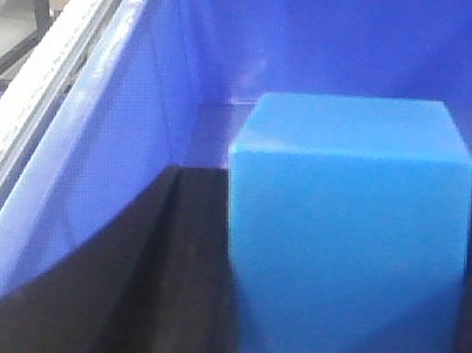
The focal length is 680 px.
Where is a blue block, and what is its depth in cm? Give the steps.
Location: (352, 187)
Opposite edges: (230, 226), (465, 238)
Size in the image = √((465 − 230)² + (238 − 226)²) = 235 px
Actual size ≈ 3.3 cm
Depth = focal length × actual size ÷ size in the image = 680 × 3.3 ÷ 235 = 9.5 cm
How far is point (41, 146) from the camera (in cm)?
33.2
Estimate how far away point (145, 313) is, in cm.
8.4
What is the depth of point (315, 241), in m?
0.096
